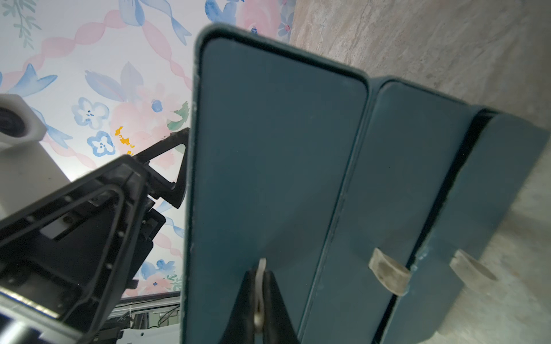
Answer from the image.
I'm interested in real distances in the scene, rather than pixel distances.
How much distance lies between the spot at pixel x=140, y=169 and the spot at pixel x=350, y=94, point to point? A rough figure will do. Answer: 4 inches.
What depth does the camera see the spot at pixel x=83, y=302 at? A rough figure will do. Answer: 3 inches.
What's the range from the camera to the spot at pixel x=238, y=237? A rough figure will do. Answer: 3 inches.
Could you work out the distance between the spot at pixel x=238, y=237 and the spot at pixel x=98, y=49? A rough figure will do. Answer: 24 inches.
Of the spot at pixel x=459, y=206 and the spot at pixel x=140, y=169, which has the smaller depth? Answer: The spot at pixel x=140, y=169.
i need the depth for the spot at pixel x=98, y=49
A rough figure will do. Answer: 18 inches.
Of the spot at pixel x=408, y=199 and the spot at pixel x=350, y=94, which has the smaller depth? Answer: The spot at pixel x=350, y=94.
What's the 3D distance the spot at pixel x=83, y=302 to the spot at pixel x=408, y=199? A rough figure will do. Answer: 7 inches.
